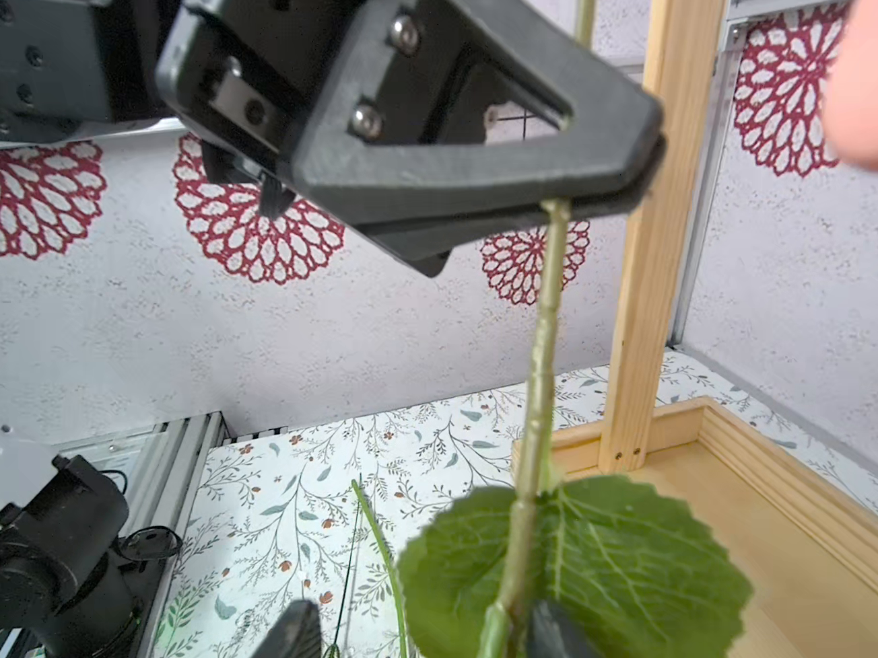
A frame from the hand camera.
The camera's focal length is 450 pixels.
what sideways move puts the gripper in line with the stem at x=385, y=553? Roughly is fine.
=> left 4 cm
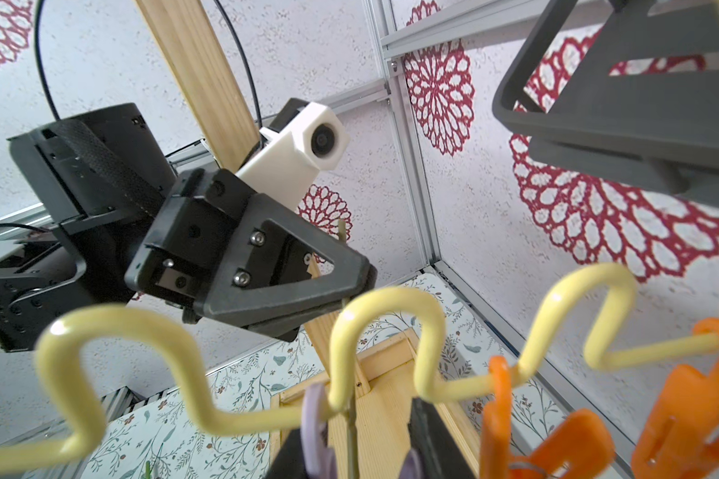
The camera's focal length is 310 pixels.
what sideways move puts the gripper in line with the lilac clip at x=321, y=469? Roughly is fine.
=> left 1 cm
